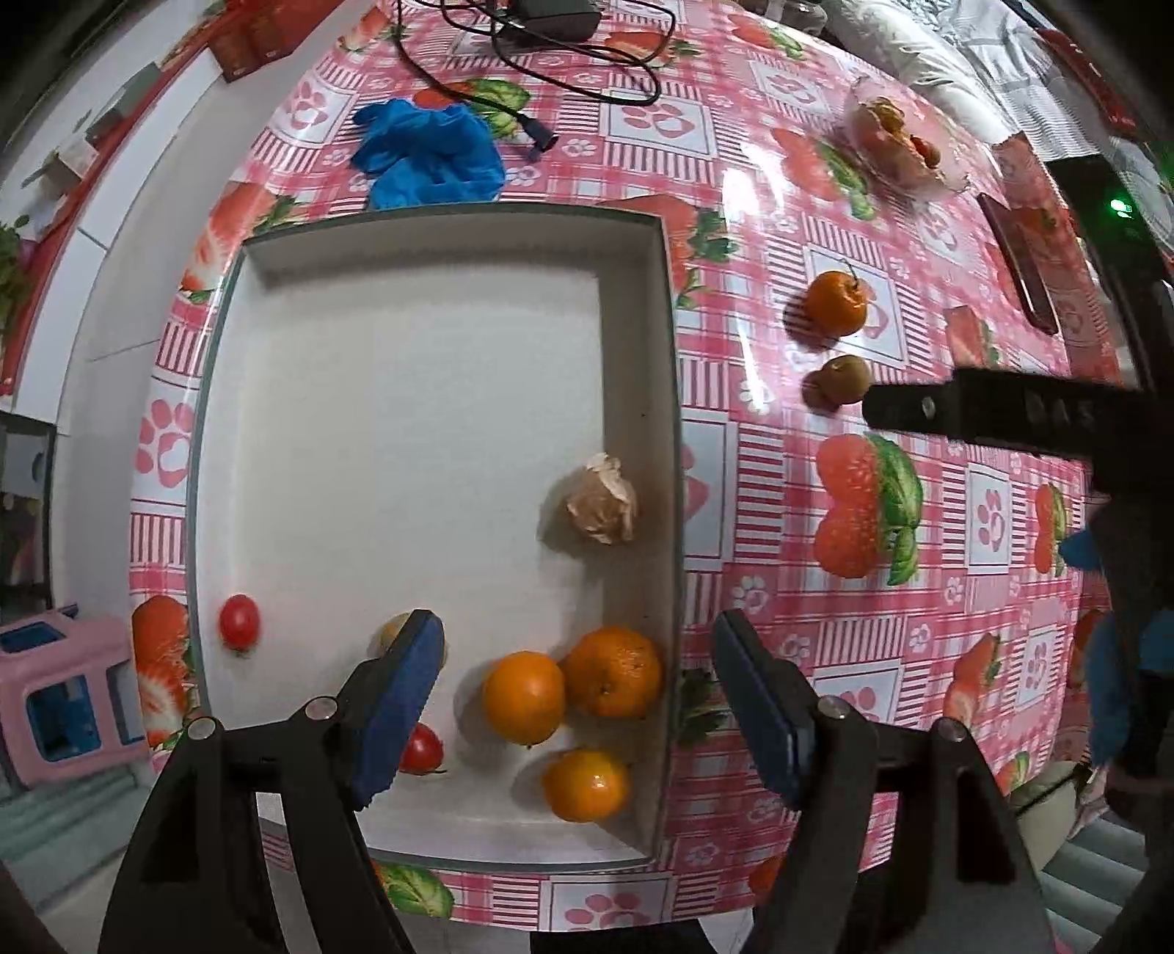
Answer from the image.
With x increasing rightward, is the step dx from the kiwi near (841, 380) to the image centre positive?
no
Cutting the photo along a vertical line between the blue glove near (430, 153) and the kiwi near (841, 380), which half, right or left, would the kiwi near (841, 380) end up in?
right
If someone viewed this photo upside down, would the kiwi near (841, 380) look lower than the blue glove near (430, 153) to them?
no
